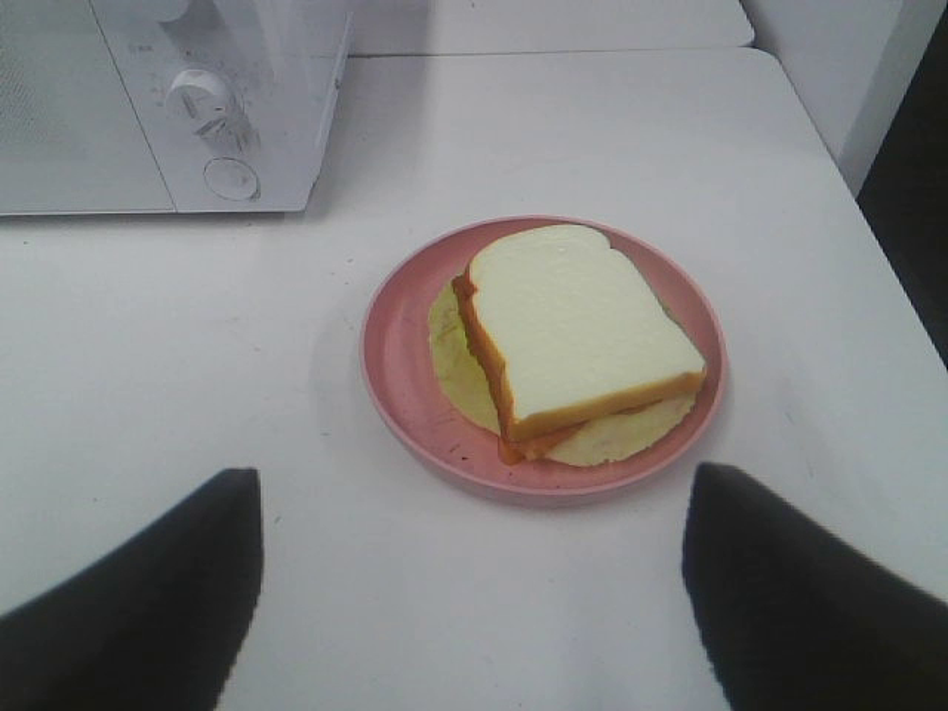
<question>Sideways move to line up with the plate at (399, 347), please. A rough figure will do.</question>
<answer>4 cm to the left.</answer>
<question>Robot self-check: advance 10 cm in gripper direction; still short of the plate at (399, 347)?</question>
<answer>Yes.</answer>
